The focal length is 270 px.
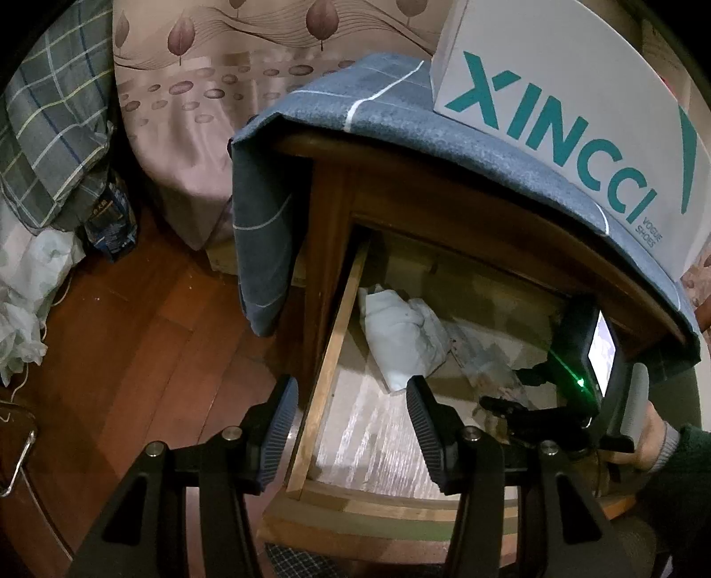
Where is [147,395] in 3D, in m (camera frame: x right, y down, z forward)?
(-0.420, 0.184, 0.425)

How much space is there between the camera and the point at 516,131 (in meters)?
0.11

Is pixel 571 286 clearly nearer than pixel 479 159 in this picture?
No

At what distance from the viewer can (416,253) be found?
0.33 metres

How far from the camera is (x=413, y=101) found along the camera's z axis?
0.12 meters

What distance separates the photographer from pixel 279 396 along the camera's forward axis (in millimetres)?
98

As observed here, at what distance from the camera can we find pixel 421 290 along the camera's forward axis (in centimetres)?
32.9

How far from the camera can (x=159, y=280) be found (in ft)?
1.83

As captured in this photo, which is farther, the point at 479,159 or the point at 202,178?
the point at 202,178

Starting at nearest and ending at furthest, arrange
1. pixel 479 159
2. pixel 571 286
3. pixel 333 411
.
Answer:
pixel 479 159 < pixel 571 286 < pixel 333 411

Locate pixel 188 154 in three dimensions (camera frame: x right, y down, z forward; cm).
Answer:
(-30.7, -28.5, 39.0)

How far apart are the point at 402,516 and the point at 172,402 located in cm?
48.6

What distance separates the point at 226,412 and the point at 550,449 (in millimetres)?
512

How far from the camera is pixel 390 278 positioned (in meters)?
0.33

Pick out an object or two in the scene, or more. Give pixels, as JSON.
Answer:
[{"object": "blue packet", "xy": [111, 218]}, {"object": "white shoe box", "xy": [573, 120]}]

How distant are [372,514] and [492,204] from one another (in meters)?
0.20

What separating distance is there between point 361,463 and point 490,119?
27.9 cm

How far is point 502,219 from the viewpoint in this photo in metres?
0.12
